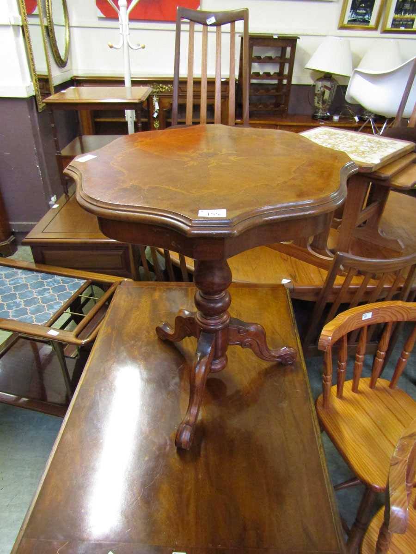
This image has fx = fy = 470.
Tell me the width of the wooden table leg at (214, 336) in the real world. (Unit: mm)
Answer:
452
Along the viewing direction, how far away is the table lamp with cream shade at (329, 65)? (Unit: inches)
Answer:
99.4
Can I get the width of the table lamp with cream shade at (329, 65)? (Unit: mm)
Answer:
244
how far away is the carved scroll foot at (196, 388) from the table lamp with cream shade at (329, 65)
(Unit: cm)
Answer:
214.4
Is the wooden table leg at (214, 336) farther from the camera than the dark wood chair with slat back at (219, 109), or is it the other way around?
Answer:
dark wood chair with slat back
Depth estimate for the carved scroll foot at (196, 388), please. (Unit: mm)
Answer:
1047
